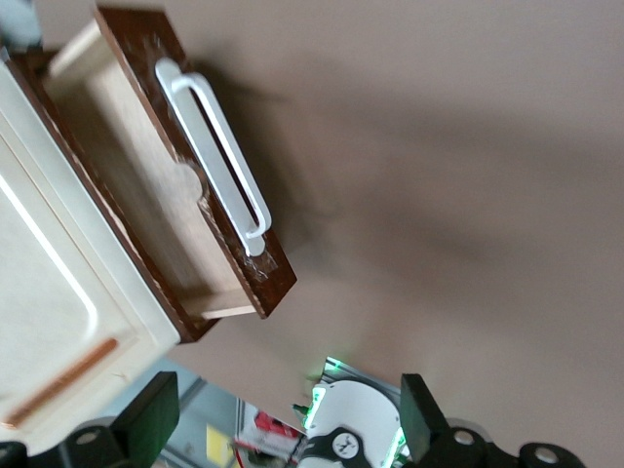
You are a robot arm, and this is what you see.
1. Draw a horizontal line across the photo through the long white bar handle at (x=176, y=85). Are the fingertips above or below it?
below
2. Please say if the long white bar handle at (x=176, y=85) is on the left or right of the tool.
left
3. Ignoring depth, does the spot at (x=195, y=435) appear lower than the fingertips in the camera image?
yes
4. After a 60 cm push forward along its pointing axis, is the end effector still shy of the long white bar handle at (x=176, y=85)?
no
